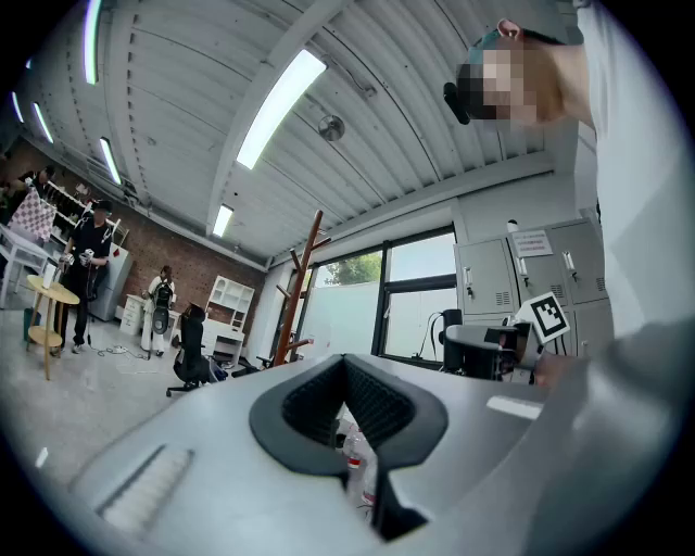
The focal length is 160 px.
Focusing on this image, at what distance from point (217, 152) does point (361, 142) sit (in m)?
1.826

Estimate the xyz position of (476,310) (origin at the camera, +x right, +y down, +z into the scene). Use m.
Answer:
(0.723, 0.193, 0.754)

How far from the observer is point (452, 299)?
149.9 centimetres

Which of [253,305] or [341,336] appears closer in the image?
[341,336]

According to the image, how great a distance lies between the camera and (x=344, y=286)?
8.739ft

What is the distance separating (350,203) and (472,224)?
1.548 meters

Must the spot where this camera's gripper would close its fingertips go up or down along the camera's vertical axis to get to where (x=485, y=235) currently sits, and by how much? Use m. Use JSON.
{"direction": "up", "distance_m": 0.429}

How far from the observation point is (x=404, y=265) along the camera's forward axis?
2097mm

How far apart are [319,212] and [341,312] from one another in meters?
1.988

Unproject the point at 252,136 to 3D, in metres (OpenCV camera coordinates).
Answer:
(-0.791, -1.190, 1.036)

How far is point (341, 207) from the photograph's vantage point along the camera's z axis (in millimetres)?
2310

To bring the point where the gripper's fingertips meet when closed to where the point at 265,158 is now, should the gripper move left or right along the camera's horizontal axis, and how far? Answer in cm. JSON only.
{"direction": "left", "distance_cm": 96.3}

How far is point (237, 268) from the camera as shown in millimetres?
3956

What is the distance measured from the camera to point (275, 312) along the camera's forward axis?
3.618m

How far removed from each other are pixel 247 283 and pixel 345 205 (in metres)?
3.511

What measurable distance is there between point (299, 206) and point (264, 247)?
2.002m

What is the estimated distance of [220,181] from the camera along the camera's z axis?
179.9 centimetres

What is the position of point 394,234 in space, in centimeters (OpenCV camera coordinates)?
(69.1, -57.5, 219.2)

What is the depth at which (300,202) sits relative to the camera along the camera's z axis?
2.304 meters

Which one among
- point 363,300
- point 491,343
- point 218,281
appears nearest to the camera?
point 491,343

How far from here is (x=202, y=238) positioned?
3163 millimetres

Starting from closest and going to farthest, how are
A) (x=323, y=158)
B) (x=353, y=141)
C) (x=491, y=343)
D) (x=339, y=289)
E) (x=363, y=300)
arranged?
(x=491, y=343) < (x=353, y=141) < (x=323, y=158) < (x=363, y=300) < (x=339, y=289)

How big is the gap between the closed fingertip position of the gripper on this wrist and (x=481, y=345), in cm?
19.7

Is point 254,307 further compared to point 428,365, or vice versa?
point 254,307

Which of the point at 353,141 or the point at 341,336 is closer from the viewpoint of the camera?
the point at 353,141

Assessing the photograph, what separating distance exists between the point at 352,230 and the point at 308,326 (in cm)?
185.3

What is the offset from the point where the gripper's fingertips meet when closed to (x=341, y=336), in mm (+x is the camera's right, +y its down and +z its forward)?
(-61, 849, 2225)
